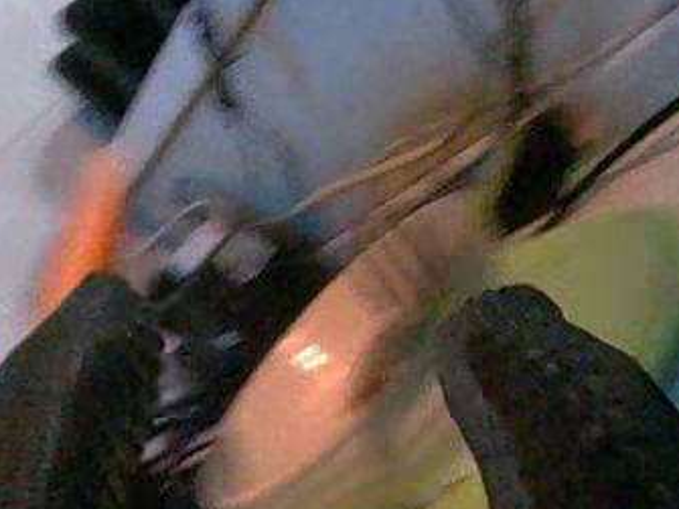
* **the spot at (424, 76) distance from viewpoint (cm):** 48.4
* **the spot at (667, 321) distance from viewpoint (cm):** 27.6
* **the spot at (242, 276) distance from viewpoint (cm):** 63.5
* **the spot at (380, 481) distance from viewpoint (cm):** 27.9
